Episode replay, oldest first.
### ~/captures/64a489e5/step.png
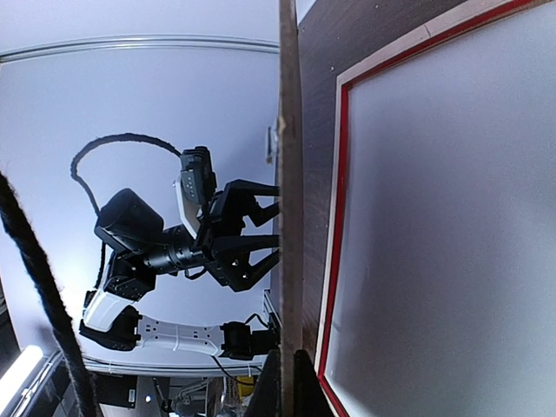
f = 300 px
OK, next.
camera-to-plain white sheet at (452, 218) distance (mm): 185
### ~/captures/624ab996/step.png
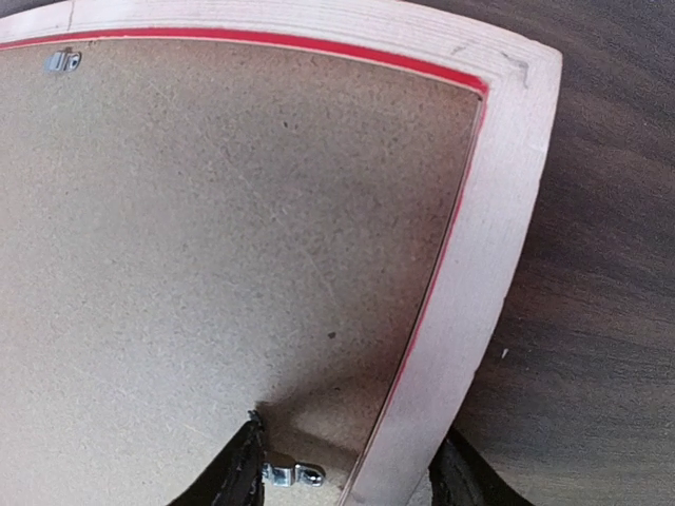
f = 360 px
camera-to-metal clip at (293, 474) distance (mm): 97
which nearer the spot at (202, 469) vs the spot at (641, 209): spot at (641, 209)
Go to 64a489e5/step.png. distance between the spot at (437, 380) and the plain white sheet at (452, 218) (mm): 125
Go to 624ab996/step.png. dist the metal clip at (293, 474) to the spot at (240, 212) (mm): 82
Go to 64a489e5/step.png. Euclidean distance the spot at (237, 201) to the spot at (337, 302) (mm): 185
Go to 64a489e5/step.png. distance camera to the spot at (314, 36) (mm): 471
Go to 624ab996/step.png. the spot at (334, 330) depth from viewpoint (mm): 94
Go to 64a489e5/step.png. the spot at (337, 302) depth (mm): 372
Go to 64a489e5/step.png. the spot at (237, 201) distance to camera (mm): 347
